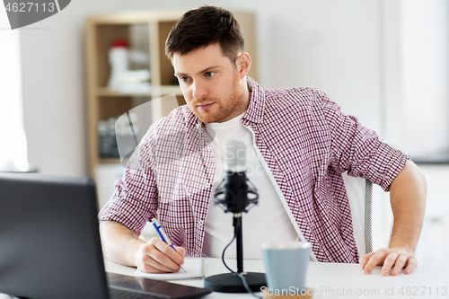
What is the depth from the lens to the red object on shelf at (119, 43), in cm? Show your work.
Edges: (110, 43), (128, 44)
Real size across the line of sight ≈ 8.3 cm
Size in pixels = sqrt((128 - 110)^2 + (44 - 43)^2) = 18 px
Focal length ≈ 970 px
Depth = focal length * real size / size in pixels = 970 * 8.3 / 18 = 447.3 cm
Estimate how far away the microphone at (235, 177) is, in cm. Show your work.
Edges: (244, 142), (226, 213)
Real size across the line of sight ≈ 12.1 cm
Size in pixels = sqrt((244 - 226)^2 + (213 - 142)^2) = 73 px
Depth = focal length * real size / size in pixels = 970 * 12.1 / 73 = 160.8 cm
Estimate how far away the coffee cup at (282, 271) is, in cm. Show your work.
Edges: (286, 241), (286, 295)
Real size across the line of sight ≈ 8.6 cm
Size in pixels = 295 - 241 = 54 px
Depth = focal length * real size / size in pixels = 970 * 8.6 / 54 = 154.5 cm
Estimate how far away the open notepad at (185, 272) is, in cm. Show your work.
Edges: (135, 272), (204, 266)
Real size across the line of sight ≈ 12.7 cm
Size in pixels = sqrt((204 - 135)^2 + (272 - 266)^2) = 69 px
Depth = focal length * real size / size in pixels = 970 * 12.7 / 69 = 178.5 cm
